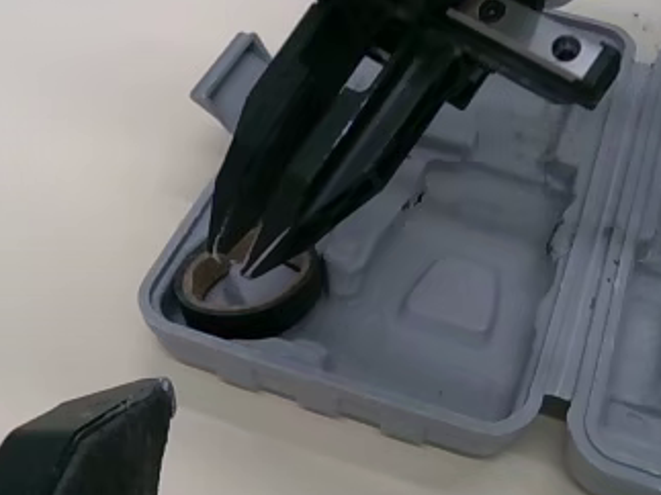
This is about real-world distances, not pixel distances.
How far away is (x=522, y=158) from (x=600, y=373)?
102 millimetres

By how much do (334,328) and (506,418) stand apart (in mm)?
58

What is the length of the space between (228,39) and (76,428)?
0.992 feet

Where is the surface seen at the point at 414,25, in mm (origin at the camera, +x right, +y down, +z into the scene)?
(19, -50, 187)

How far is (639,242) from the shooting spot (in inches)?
10.05

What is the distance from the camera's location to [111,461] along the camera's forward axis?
79mm

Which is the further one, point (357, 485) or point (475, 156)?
point (475, 156)

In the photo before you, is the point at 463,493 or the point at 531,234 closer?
the point at 463,493

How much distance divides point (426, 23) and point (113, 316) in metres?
0.138

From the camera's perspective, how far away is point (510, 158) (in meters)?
0.295

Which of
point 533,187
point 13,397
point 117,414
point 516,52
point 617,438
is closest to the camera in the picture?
point 117,414

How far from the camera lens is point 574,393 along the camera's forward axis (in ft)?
0.706

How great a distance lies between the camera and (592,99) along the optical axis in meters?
0.175

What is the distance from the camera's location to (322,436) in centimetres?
23.1

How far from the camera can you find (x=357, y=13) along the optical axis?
0.199 m

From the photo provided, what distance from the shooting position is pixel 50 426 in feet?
0.255

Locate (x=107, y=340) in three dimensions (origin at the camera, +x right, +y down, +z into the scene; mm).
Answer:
(-69, 29, 255)
